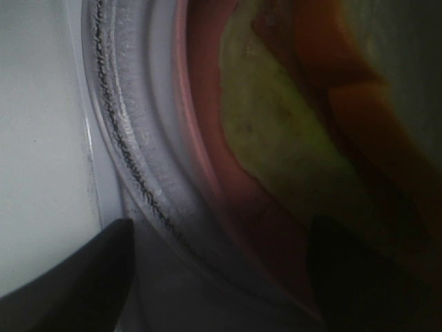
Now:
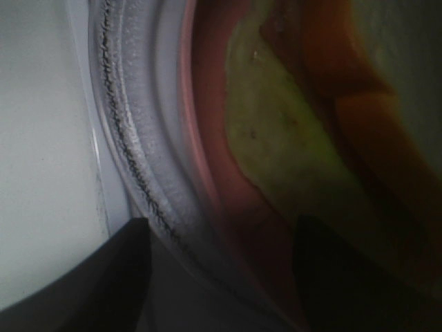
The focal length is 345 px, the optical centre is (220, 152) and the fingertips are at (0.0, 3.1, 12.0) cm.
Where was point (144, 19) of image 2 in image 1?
[137, 10]
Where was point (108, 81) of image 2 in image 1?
[101, 73]
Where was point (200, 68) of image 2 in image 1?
[192, 63]
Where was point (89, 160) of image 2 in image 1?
[80, 142]
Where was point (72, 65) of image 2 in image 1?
[66, 52]
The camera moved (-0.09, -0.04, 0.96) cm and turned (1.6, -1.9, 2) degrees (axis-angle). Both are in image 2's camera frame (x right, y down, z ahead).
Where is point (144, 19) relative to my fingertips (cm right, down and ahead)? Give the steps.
Match in image 1: (137, 10)
Lens distortion: small
Without the rotation = (137, 10) rotated by (-1.6, 1.9, -2) degrees = (145, 25)
Parallax in y = 25 − 19 = 6 px, too small to triangulate
Depth by eye ≈ 14.3 cm
Right of the camera = (x − centre x) × depth / focal length = (144 − 220) × 14.3 / 345 = -3.2 cm
Down from the camera = (y − centre y) × depth / focal length = (19 − 152) × 14.3 / 345 = -5.5 cm
Offset = (right, down, depth) − fingertips = (-3.2, -5.5, 14.3) − (0.0, 3.1, 12.0) = (-3.2, -8.6, 2.3) cm
If I closed now, would that point be between the fingertips? no
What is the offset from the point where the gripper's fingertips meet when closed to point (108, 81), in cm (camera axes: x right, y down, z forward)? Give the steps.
Match in image 1: (101, 73)
Lens distortion: small
Without the rotation = (101, 73) rotated by (-1.6, 1.9, -2) degrees = (112, 88)
Parallax in y = 88 − 81 = 7 px, too small to triangulate
Depth by eye ≈ 13.1 cm
Right of the camera = (x − centre x) × depth / focal length = (108 − 220) × 13.1 / 345 = -4.3 cm
Down from the camera = (y − centre y) × depth / focal length = (81 − 152) × 13.1 / 345 = -2.7 cm
Offset = (right, down, depth) − fingertips = (-4.3, -2.7, 13.1) − (0.0, 3.1, 12.0) = (-4.3, -5.8, 1.1) cm
If I closed now, would that point be between the fingertips? no
